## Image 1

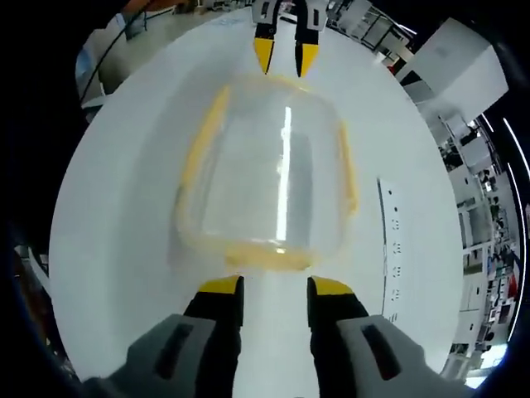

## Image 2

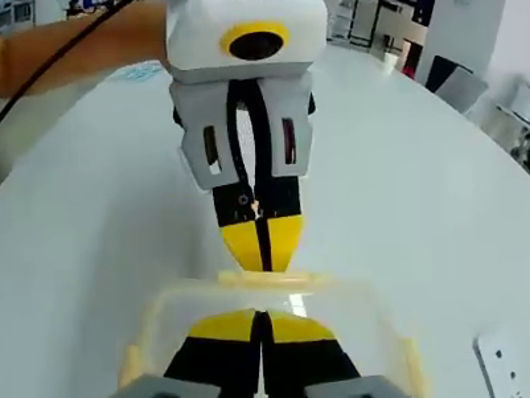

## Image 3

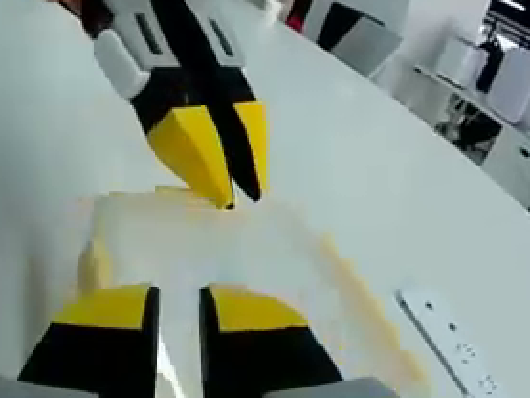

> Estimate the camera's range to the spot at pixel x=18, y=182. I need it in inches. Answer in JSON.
{"estimate_in": 11.0}
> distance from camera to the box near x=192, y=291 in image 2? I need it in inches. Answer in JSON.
{"estimate_in": 8.7}
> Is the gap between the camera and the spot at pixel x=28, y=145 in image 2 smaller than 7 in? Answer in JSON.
{"estimate": false}
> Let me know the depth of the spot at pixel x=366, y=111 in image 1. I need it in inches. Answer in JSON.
{"estimate_in": 14.6}
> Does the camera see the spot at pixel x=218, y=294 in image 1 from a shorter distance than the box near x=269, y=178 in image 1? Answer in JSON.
{"estimate": true}
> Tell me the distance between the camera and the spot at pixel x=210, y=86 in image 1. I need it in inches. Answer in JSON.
{"estimate_in": 10.0}
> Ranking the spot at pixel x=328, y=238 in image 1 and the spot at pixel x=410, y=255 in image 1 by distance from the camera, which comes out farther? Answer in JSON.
{"estimate": "spot at pixel x=410, y=255 in image 1"}
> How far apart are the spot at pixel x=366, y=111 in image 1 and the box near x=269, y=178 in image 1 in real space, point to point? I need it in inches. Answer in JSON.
{"estimate_in": 14.1}
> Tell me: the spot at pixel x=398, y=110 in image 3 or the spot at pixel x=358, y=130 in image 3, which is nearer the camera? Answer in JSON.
{"estimate": "spot at pixel x=358, y=130 in image 3"}
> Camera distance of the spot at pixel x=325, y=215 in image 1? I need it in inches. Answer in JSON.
{"estimate_in": 9.0}
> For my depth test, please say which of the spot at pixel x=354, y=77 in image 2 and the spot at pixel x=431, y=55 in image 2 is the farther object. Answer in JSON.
{"estimate": "spot at pixel x=431, y=55 in image 2"}
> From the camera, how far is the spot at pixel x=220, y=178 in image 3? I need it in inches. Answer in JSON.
{"estimate_in": 7.2}
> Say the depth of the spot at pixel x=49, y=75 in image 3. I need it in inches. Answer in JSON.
{"estimate_in": 17.1}
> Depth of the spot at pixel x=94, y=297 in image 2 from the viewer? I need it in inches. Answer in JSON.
{"estimate_in": 7.7}
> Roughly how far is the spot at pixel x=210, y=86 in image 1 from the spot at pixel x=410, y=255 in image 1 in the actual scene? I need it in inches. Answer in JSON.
{"estimate_in": 19.5}
